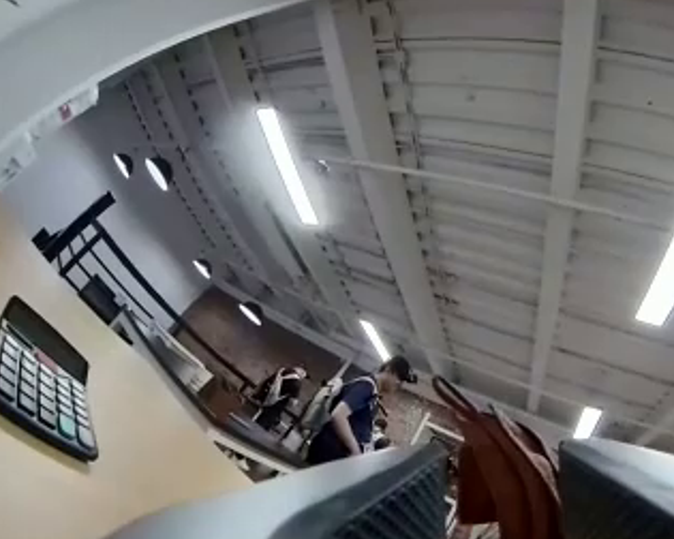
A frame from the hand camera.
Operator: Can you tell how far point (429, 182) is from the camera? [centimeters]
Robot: The camera is 280.7 centimeters from point (429, 182).
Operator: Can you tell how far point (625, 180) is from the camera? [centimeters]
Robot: The camera is 145.5 centimeters from point (625, 180).
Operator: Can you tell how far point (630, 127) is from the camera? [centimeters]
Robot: The camera is 125.7 centimeters from point (630, 127).
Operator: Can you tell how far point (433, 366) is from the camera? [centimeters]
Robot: The camera is 478.9 centimeters from point (433, 366).
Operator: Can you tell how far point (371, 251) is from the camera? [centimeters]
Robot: The camera is 423.8 centimeters from point (371, 251).
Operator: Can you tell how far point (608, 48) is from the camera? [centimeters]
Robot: The camera is 111.6 centimeters from point (608, 48).
